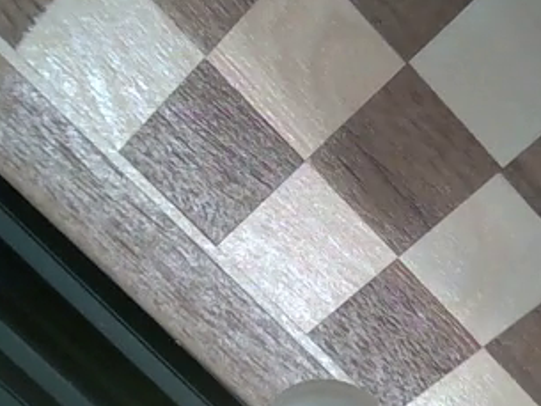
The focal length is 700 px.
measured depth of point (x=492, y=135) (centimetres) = 14.8
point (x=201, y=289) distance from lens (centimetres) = 16.9
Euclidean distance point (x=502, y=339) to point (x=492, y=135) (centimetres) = 4.9
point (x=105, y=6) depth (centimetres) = 15.5
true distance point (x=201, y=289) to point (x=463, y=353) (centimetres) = 6.5
